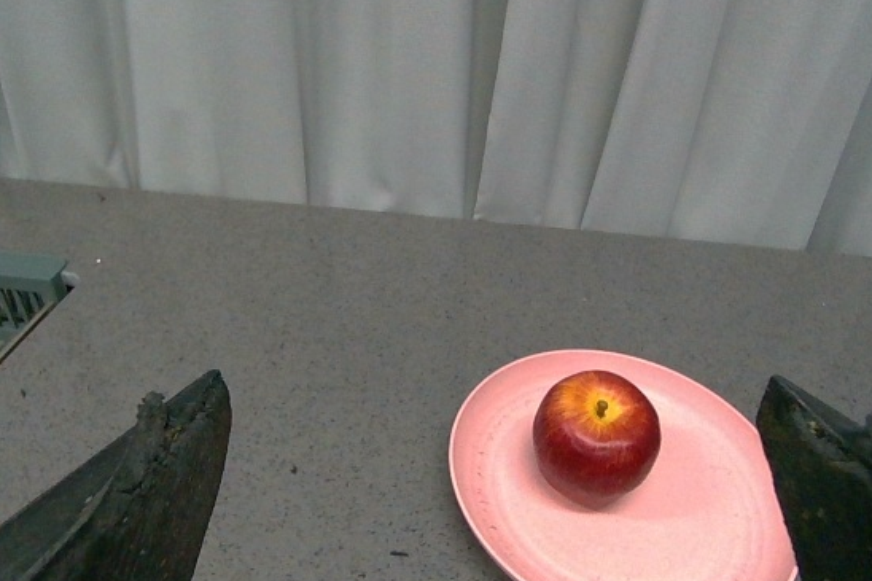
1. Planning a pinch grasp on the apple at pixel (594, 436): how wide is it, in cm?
8
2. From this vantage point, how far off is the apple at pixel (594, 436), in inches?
15
